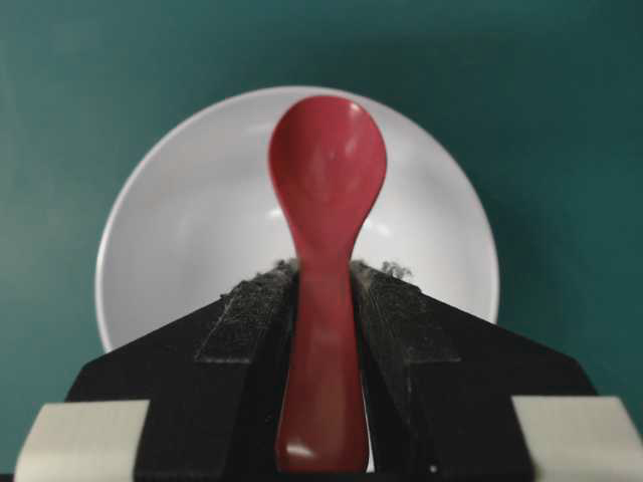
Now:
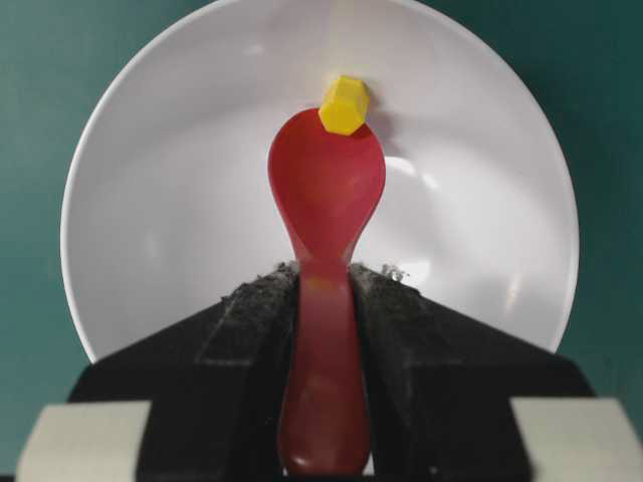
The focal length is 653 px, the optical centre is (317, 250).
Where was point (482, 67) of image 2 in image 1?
[425, 148]
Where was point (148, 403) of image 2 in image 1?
on the gripper
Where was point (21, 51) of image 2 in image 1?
[69, 143]
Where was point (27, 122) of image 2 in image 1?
[66, 196]
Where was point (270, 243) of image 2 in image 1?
hidden
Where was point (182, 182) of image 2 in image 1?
[192, 236]
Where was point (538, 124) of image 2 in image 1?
[466, 185]
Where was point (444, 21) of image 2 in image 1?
[397, 114]
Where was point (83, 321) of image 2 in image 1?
[108, 327]
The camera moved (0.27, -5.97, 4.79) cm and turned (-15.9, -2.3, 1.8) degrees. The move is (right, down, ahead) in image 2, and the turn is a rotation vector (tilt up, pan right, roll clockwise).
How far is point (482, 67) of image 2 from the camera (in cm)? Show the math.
Same point in image 1: (425, 148)
Lens distortion: small
With the camera's turn undone = (425, 148) rotated by (15.9, 2.3, -1.8) degrees = (457, -57)
Shift in y = -57 - 67 = -124 px
Pixels from centre = -57 - 250 = -307 px
Depth = (focal length * move down - pixels from centre * move ahead) / shift = (653 * (-5.97) - (-307) * 4.79) / (-124) = (-3898.41 - (-1470.53)) / (-124) = -2427.88 / (-124) = 19.6 cm
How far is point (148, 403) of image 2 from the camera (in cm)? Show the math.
Same point in image 1: it moves with the camera, so can't triangulate
Estimated depth: about 7.9 cm
